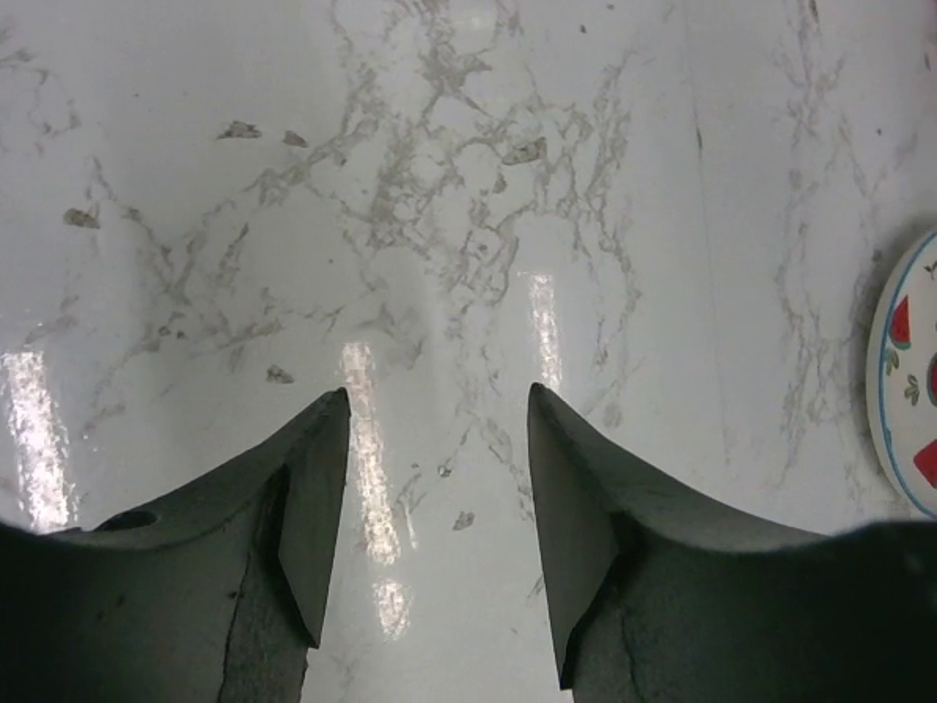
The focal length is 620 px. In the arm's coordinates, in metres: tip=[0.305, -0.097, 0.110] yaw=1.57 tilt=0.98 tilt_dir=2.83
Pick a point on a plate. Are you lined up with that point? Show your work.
Plate: at (903, 332)
Going straight down, the gripper lands at: (328, 383)
Error right in the picture ≈ 0.391 m
Error up in the picture ≈ 0.024 m
Picture right, in the arm's axes = (cos(yaw), sin(yaw)) = (cos(1.57), sin(1.57)) = (0.001, 1.000)
Picture up, in the arm's axes = (-sin(yaw), cos(yaw)) = (-1.000, 0.001)
Move = error right × picture right + error up × picture up = 0.391 × (0.001, 1.000) + 0.024 × (-1.000, 0.001) = (-0.024, 0.391) m
Target = tip + move = (0.305, -0.097) + (-0.024, 0.391) = (0.281, 0.294) m
Length of the move = √((-0.024)² + 0.391²) = 0.392 m
Lined up (within 0.02 m)? 0.392 ≥ 0.02, so no
